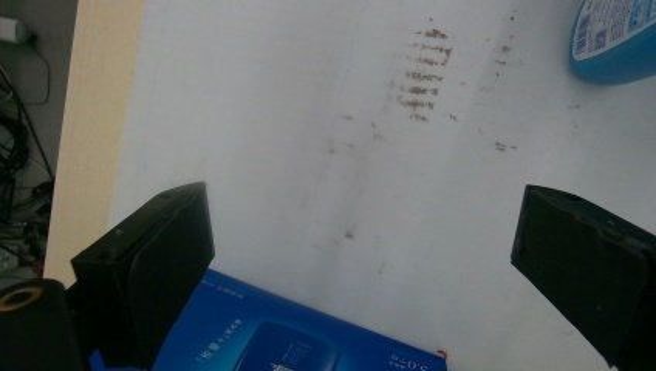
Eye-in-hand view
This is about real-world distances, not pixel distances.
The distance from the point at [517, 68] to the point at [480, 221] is 5 inches.
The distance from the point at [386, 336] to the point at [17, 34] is 54 inches.
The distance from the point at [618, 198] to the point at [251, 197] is 12 inches.
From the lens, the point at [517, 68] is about 10 inches away.
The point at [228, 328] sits 10 inches from the camera.
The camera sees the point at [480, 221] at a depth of 11 inches.
